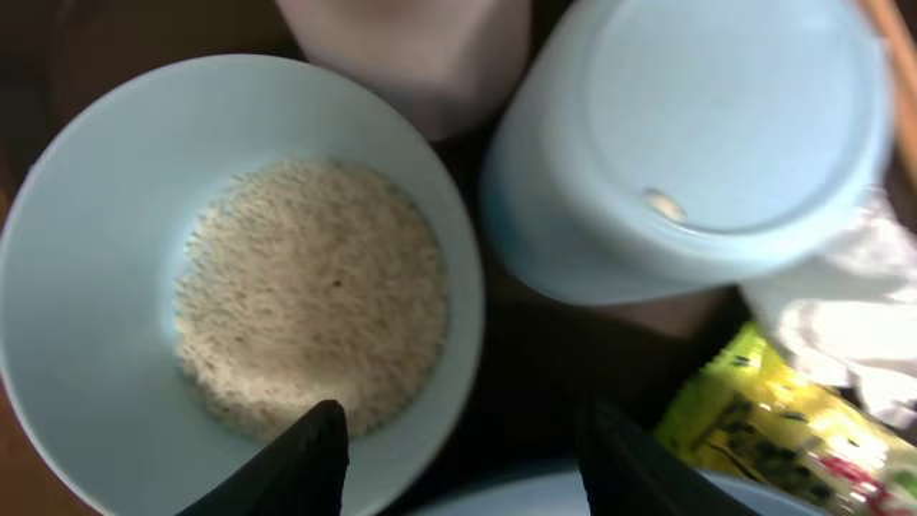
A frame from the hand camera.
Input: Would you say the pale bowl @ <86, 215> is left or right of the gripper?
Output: That's left.
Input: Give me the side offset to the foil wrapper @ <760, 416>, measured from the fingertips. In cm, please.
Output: About 9.4 cm right, I think.
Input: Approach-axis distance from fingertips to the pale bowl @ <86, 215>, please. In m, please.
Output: 0.039 m forward.
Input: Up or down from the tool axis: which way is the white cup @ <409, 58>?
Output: It's up.
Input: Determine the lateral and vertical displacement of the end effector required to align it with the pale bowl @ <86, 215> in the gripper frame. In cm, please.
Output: It's 9.4 cm left and 3.1 cm up.
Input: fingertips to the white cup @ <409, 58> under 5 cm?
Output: no
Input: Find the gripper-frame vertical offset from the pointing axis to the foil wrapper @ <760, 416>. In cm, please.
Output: Move 3.5 cm down.
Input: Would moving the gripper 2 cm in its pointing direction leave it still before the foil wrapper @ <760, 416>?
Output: yes
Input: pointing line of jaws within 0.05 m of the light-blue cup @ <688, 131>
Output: no
